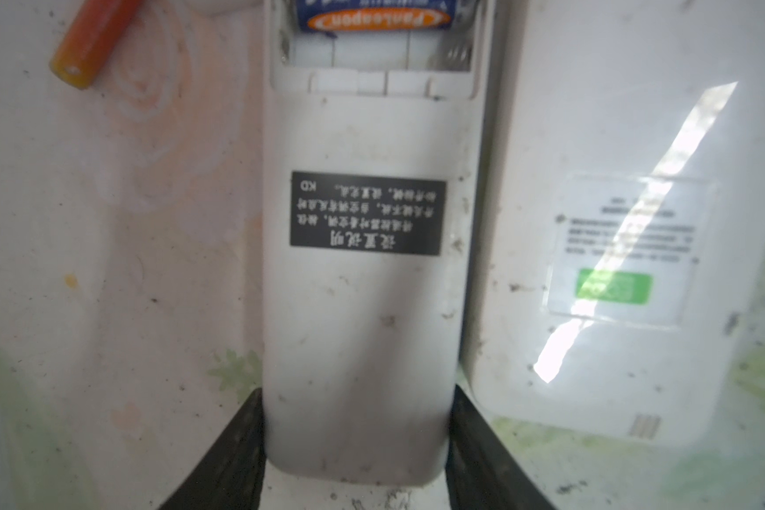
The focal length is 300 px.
Prompt: Would a person facing the camera see the blue-and-orange battery at (x=333, y=7) to the right of the orange battery at (x=113, y=1)?
A) yes
B) no
Response: B

Prompt: Which way does the blue-and-orange battery at (x=333, y=7) slide in the picture if it's pulled away from the orange battery at (x=113, y=1), left or right?
A) left
B) right
Response: B

